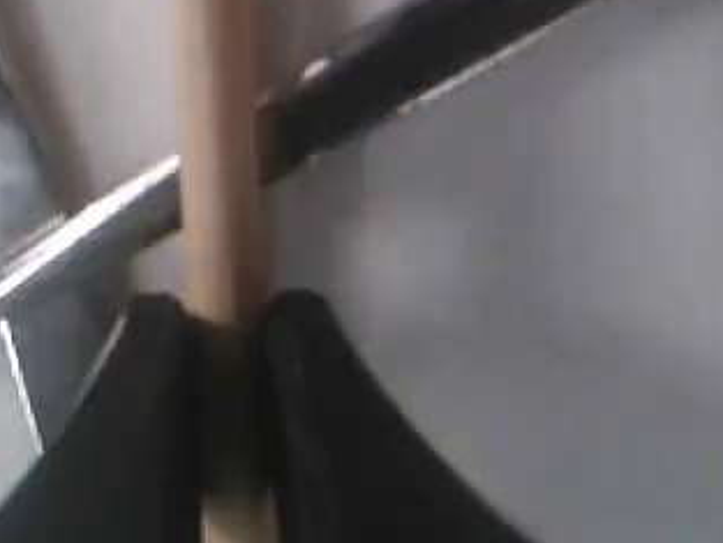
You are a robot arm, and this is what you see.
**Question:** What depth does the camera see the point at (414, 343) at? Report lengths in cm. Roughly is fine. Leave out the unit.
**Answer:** 13

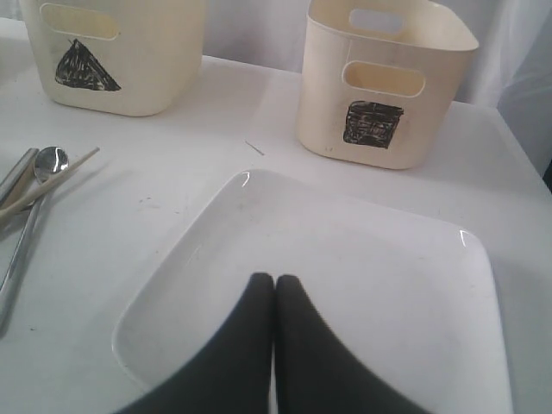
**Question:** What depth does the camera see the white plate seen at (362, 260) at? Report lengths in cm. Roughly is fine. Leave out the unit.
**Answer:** 37

